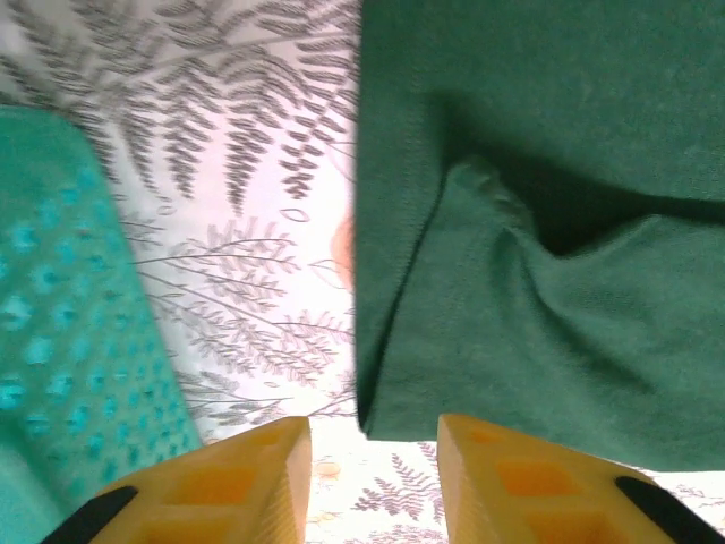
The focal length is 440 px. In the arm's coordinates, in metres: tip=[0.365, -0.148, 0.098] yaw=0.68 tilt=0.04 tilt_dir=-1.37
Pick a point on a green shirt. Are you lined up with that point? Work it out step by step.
Green shirt: at (544, 285)
Going straight down, the gripper lands at: (375, 264)
Gap right in the picture ≈ 0.061 m
Gap up in the picture ≈ -0.006 m
Picture right, in the arm's axes = (cos(yaw), sin(yaw)) = (cos(0.68), sin(0.68)) = (0.778, 0.629)
Picture up, in the arm's axes = (-sin(yaw), cos(yaw)) = (-0.629, 0.778)
Move = gap right × picture right + gap up × picture up = 0.061 × (0.778, 0.629) + (-0.006) × (-0.629, 0.778) = (0.051, 0.034) m
New position = tip + move = (0.365, -0.148) + (0.051, 0.034) = (0.416, -0.114) m
Length of the move = √(0.051² + 0.034²) = 0.061 m
Lined up (within 0.02 m)? 0.061 ≥ 0.02, so no
